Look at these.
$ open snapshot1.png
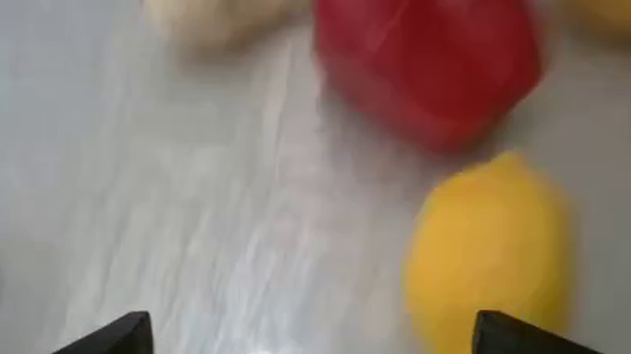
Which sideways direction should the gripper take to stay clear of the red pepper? left
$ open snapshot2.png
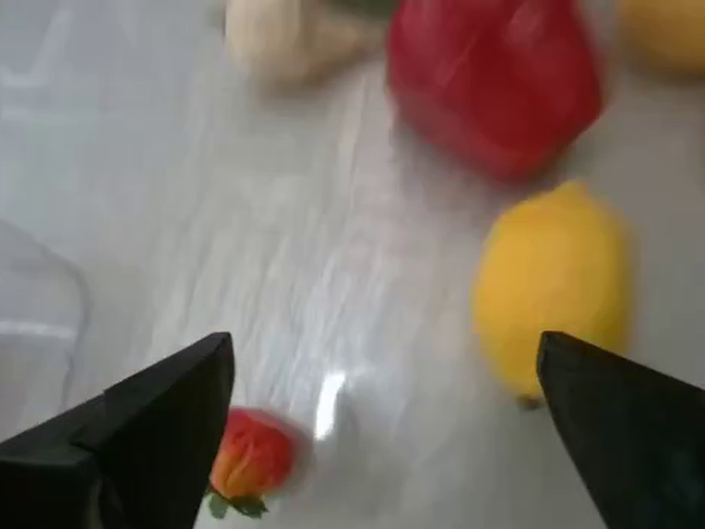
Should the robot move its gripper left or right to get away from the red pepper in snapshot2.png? left
